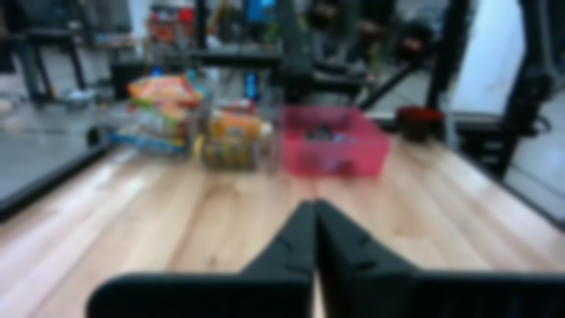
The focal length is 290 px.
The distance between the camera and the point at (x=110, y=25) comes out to 4039 mm.
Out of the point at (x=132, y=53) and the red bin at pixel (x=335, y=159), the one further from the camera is the point at (x=132, y=53).
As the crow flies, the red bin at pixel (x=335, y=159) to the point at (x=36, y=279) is 415 mm.
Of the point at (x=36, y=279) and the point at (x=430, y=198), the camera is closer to the point at (x=36, y=279).
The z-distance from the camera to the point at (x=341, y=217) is 88 mm.
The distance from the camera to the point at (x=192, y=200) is 418 mm.
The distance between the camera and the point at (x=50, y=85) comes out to 3826 mm.
